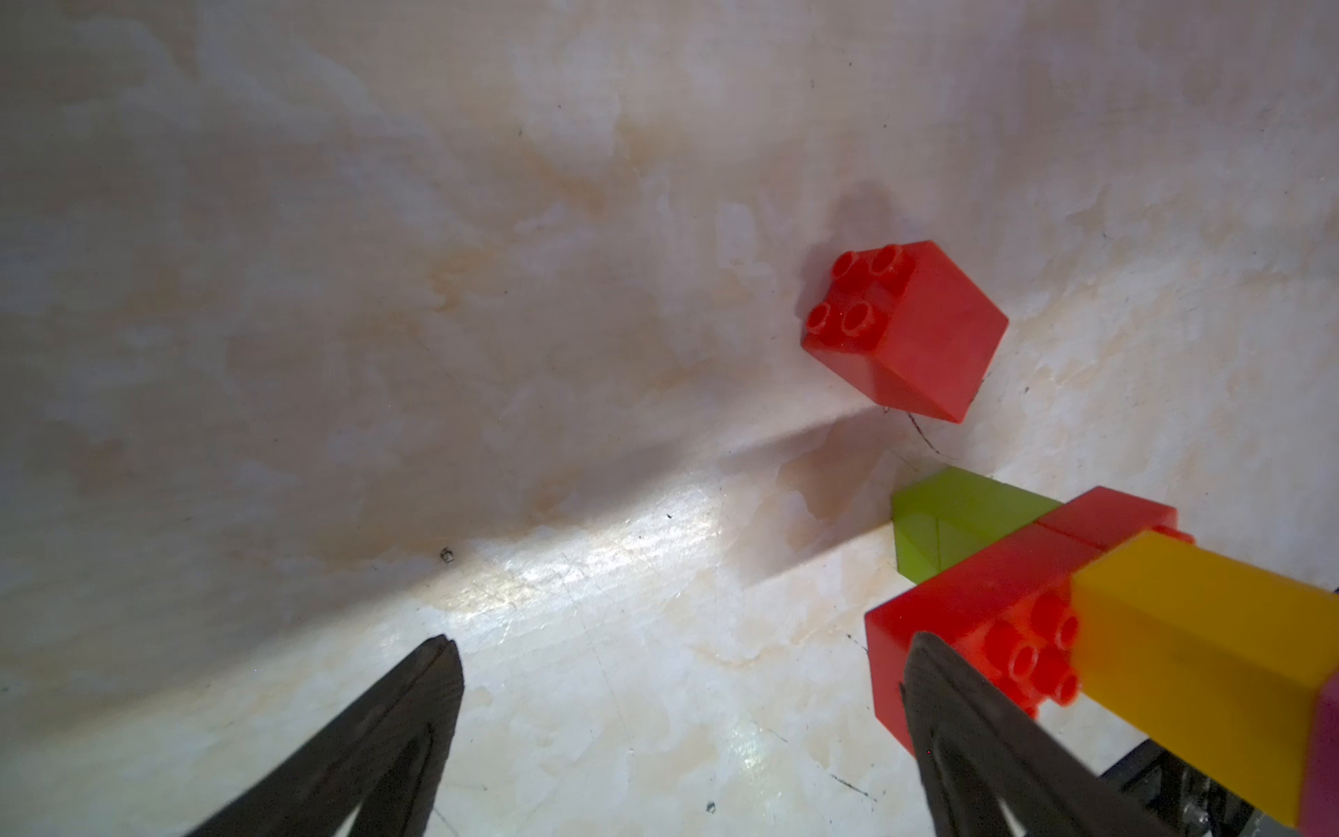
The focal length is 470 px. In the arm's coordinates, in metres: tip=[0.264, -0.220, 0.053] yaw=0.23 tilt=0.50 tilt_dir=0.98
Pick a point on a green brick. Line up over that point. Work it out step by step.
Green brick: at (955, 513)
Where the gripper would land: (618, 567)
Error right in the image ≈ 0.109 m
Error up in the image ≈ 0.006 m
Image right, in the arm's axes = (cos(yaw), sin(yaw)) = (cos(0.23), sin(0.23)) = (0.974, 0.228)
Image up, in the arm's axes = (-sin(yaw), cos(yaw)) = (-0.228, 0.974)
Move = error right · image right + error up · image up = 0.109 · (0.974, 0.228) + 0.006 · (-0.228, 0.974) = (0.105, 0.031) m
Target = tip + move = (0.264, -0.220) + (0.105, 0.031) = (0.369, -0.189) m
Length of the move = √(0.105² + 0.031²) = 0.109 m
Lined up before moving (within 0.02 m)? 0.109 ≥ 0.02, so no
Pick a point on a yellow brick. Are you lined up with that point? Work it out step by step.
Yellow brick: at (1206, 652)
Where the gripper would land: (618, 567)
Error right in the image ≈ 0.101 m
Error up in the image ≈ 0.002 m
Image right, in the arm's axes = (cos(yaw), sin(yaw)) = (cos(0.23), sin(0.23)) = (0.974, 0.228)
Image up, in the arm's axes = (-sin(yaw), cos(yaw)) = (-0.228, 0.974)
Move = error right · image right + error up · image up = 0.101 · (0.974, 0.228) + 0.002 · (-0.228, 0.974) = (0.098, 0.025) m
Target = tip + move = (0.264, -0.220) + (0.098, 0.025) = (0.362, -0.195) m
Length of the move = √(0.098² + 0.025²) = 0.101 m
Lined up (within 0.02 m)? 0.101 ≥ 0.02, so no
